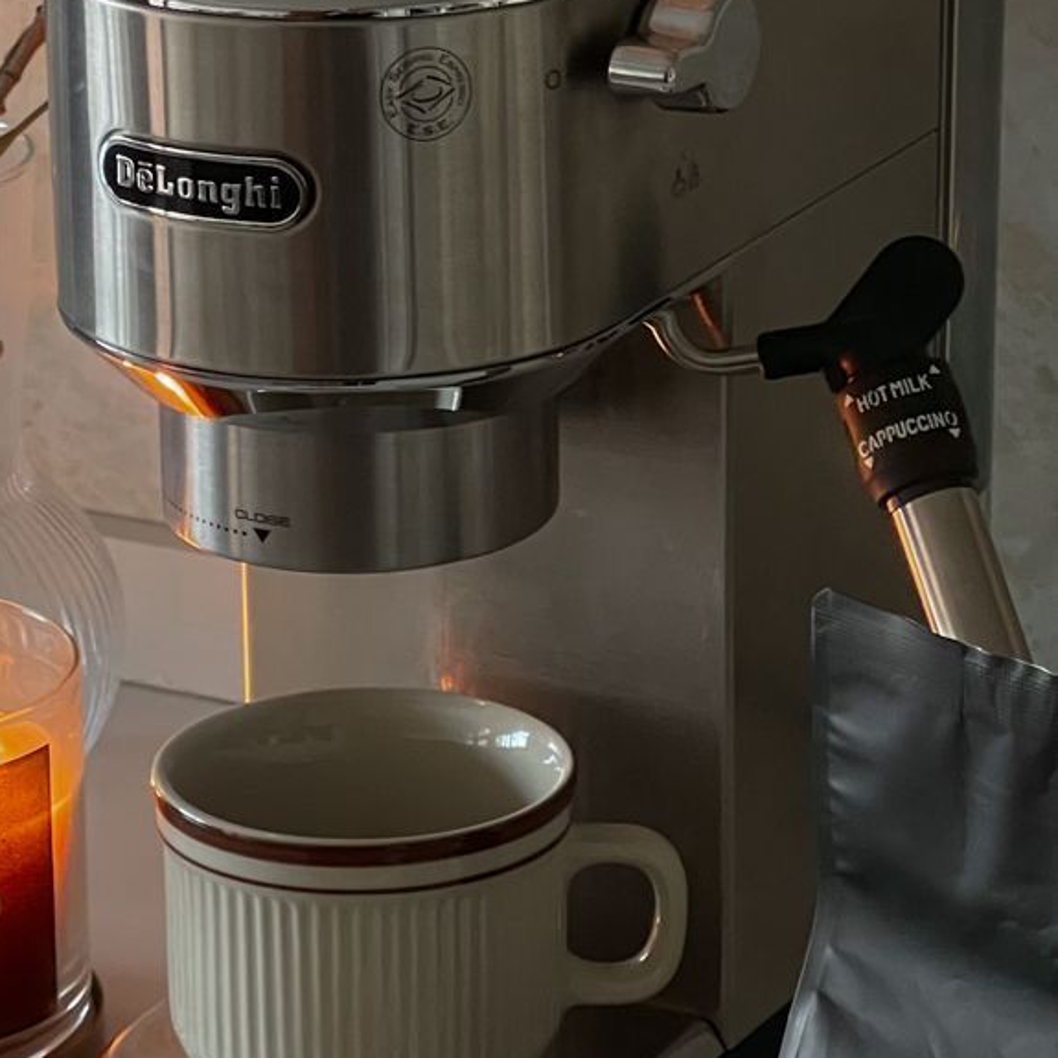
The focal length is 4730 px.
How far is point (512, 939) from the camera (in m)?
0.889
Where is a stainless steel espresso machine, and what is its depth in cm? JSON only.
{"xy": [402, 350], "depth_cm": 81.8}
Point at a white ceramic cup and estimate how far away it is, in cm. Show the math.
Location: (383, 904)
Endpoints: (166, 891), (683, 917)
Apparent size = √((683 - 166)² + (917 - 891)²) = 518 px
Actual size ≈ 9.7 cm
Depth = focal length × actual size / apparent size = 4730 × 9.7 / 518 = 88.6 cm
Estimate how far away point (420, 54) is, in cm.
80.3
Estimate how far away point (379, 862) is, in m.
0.868
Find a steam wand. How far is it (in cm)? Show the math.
Location: (900, 427)
Endpoints: (841, 304), (1018, 657)
Apparent size = √((1018 - 841)² + (657 - 304)²) = 395 px
Actual size ≈ 7.1 cm
Depth = focal length × actual size / apparent size = 4730 × 7.1 / 395 = 85.0 cm
